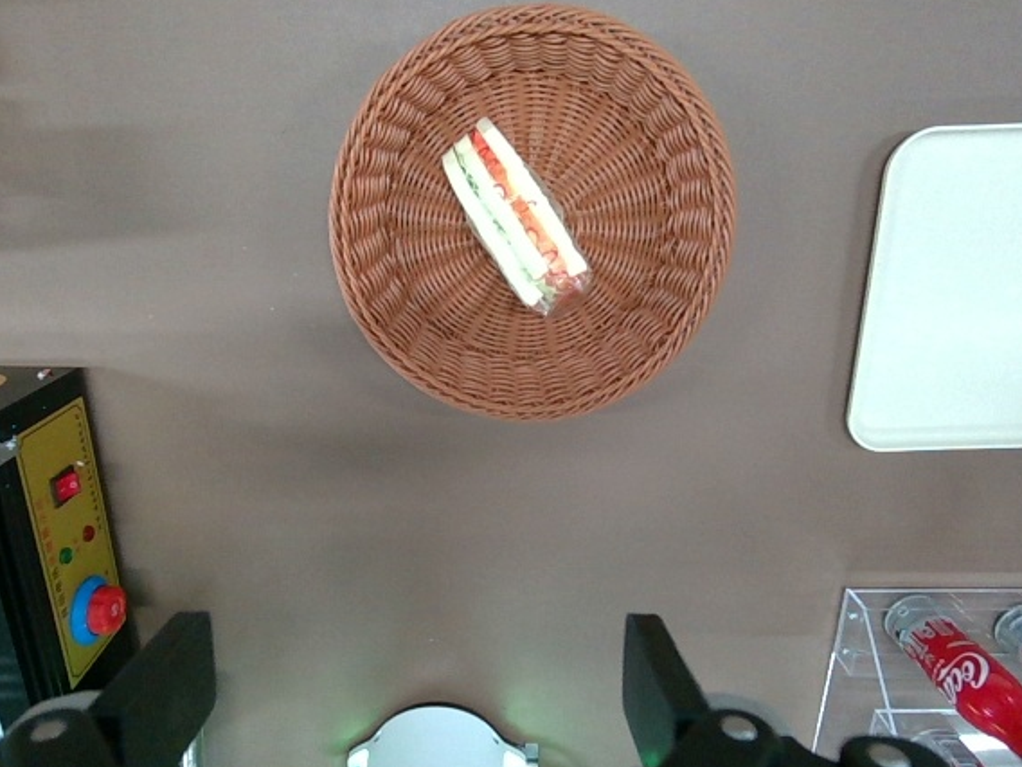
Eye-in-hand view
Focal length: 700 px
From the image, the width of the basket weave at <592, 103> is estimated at 29 cm.
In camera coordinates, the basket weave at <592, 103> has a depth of 52 cm.
